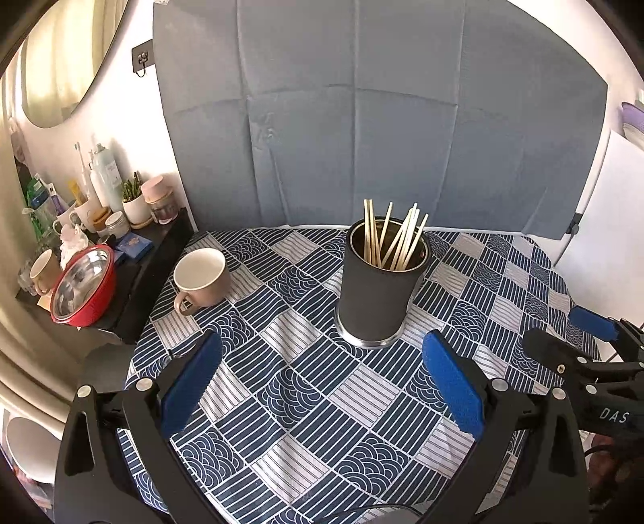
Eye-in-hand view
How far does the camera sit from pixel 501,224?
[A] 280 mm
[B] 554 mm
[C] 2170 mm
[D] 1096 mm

[B] 554 mm

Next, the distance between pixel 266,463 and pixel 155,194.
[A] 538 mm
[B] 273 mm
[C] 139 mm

[A] 538 mm

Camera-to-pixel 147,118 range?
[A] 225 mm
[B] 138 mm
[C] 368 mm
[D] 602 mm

[C] 368 mm

